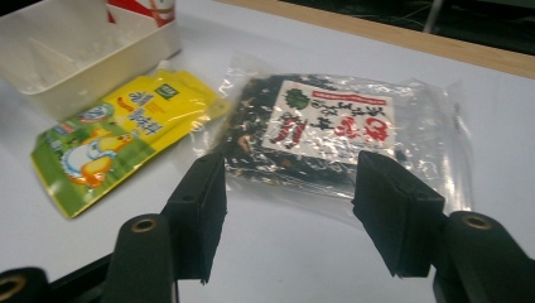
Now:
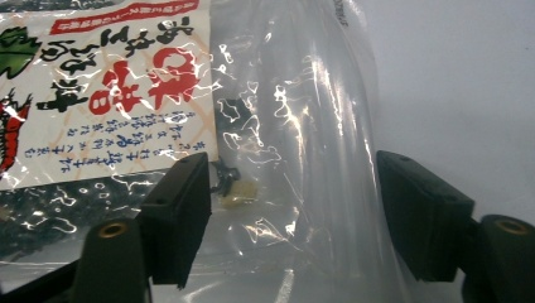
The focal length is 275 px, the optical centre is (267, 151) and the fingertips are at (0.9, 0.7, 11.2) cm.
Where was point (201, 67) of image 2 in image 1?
[389, 131]
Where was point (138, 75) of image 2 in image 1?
[358, 125]
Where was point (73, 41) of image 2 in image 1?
[324, 102]
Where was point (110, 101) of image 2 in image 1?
[344, 132]
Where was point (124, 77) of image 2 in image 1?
[352, 124]
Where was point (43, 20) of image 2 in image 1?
[308, 89]
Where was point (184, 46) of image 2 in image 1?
[382, 119]
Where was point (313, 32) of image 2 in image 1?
[445, 133]
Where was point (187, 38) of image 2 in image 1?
[383, 117]
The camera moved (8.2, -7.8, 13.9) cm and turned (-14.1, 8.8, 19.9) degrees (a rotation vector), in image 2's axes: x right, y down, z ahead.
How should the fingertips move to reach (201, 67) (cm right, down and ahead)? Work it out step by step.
Same point in image 1: (389, 131)
Lens distortion: small
Without the rotation = (389, 131) rotated by (14.1, -8.8, -19.9) degrees = (322, 30)
Shift in x = 322 - 201 = 121 px
Pixels from centre = 322 - 267 = 55 px
Depth = (focal length * move right - pixels from centre * move ahead) / shift = (275 * 8.2 - 55 * 13.9) / 121 = (2255 - 764.5) / 121 = 1490.5 / 121 = 12.3 cm
Right of the camera = (x - centre x) * depth / focal length = (201 - 267) * 12.3 / 275 = -3.0 cm
Down from the camera = (y - centre y) * depth / focal length = (67 - 151) * 12.3 / 275 = -3.8 cm
Offset = (right, down, depth) - fingertips = (-3.0, -3.8, 12.3) - (0.9, 0.7, 11.2) = (-3.9, -4.5, 1.1) cm
Would closing now pinch that exact spot? no
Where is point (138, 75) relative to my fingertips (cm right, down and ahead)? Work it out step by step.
Same point in image 1: (358, 125)
Lens distortion: small
Without the rotation = (358, 125) rotated by (14.1, -8.8, -19.9) degrees = (292, 33)
Shift in x = 292 - 138 = 154 px
Pixels from centre = 292 - 267 = 25 px
Depth = (focal length * move right - pixels from centre * move ahead) / shift = (275 * 8.2 - 25 * 13.9) / 154 = (2255 - 347.5) / 154 = 1907.5 / 154 = 12.4 cm
Right of the camera = (x - centre x) * depth / focal length = (138 - 267) * 12.4 / 275 = -5.8 cm
Down from the camera = (y - centre y) * depth / focal length = (75 - 151) * 12.4 / 275 = -3.4 cm
Offset = (right, down, depth) - fingertips = (-5.8, -3.4, 12.4) - (0.9, 0.7, 11.2) = (-6.7, -4.1, 1.2) cm
Would closing now pinch that exact spot? no
